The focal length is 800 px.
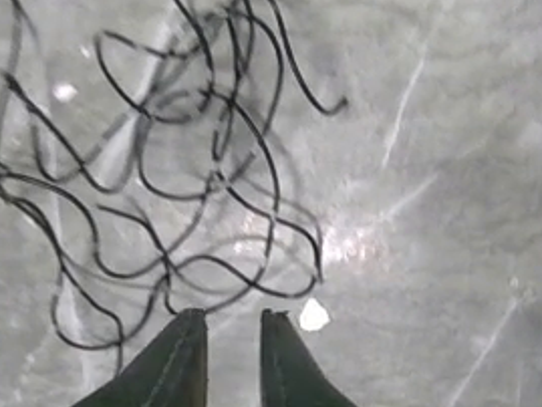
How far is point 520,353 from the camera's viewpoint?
0.22m

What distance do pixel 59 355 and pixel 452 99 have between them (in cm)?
15.8

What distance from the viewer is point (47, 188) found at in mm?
263

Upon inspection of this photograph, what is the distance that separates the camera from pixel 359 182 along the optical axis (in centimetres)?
22.5

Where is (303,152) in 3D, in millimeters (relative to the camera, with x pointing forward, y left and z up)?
(229, -9, 15)

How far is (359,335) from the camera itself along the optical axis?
0.761 feet

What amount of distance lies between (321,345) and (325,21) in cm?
9.4

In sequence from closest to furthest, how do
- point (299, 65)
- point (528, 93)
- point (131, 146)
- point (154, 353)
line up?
1. point (154, 353)
2. point (528, 93)
3. point (299, 65)
4. point (131, 146)

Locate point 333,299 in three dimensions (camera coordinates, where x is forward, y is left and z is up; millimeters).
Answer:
(233, -18, -28)

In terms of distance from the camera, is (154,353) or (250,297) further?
(250,297)

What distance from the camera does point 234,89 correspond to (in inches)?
9.15

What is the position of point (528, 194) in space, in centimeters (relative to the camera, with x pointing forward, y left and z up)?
(20.9, -6.8, 0.2)

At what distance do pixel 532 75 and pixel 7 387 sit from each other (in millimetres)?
207

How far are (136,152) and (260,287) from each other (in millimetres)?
58

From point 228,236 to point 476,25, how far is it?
3.69 inches

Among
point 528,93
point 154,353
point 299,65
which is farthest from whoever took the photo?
point 299,65

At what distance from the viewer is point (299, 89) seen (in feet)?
0.74

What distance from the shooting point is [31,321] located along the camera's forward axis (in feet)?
0.90

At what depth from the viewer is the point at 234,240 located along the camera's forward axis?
0.24 metres

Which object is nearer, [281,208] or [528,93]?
[528,93]

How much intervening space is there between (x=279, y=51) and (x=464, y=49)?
51mm

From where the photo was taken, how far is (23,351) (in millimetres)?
279

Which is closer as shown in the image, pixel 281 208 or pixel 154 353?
pixel 154 353
